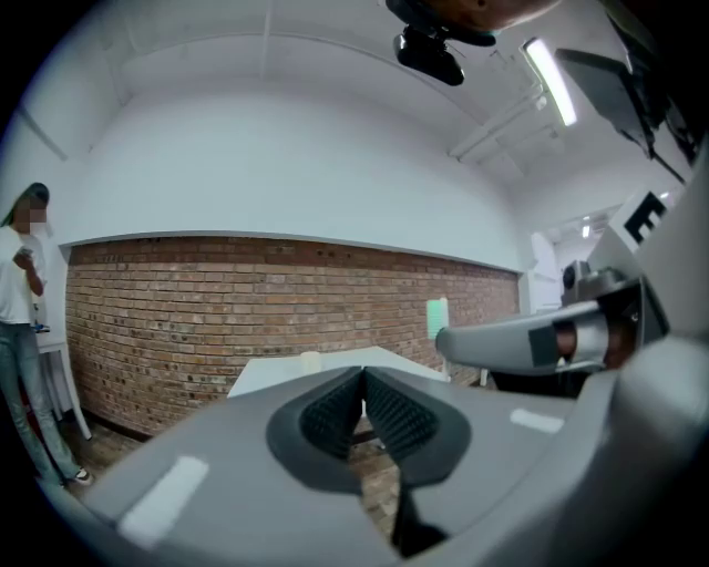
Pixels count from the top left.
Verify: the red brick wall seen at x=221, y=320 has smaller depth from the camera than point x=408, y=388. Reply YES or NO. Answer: NO
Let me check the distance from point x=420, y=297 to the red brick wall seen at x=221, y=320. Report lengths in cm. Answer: 135.7
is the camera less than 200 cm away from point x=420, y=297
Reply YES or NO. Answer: YES
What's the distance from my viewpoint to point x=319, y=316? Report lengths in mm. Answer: 970
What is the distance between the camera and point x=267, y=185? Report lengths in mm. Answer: 793
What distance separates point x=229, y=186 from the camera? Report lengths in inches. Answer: 27.9
